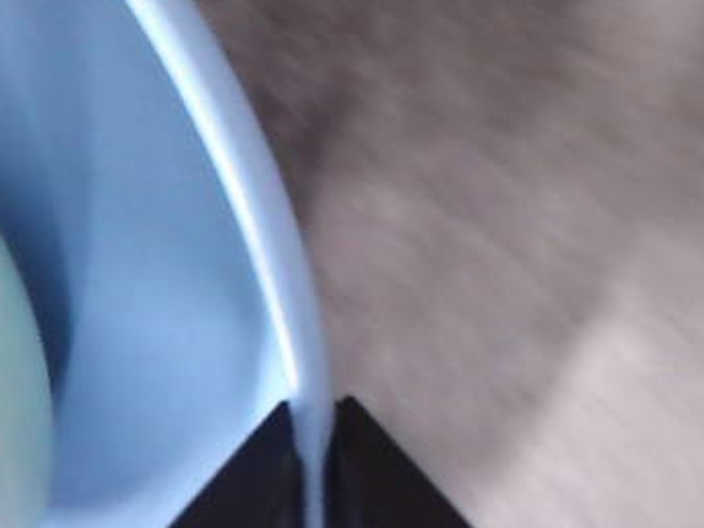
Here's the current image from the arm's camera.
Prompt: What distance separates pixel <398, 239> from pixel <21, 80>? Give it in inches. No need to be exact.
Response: 3

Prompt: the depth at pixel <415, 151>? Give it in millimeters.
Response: 153

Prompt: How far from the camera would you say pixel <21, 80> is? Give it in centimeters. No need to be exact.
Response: 14

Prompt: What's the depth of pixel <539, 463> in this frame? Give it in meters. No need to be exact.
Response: 0.16

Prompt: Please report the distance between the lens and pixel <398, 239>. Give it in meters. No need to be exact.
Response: 0.16

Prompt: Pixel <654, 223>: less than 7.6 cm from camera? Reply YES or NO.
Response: NO

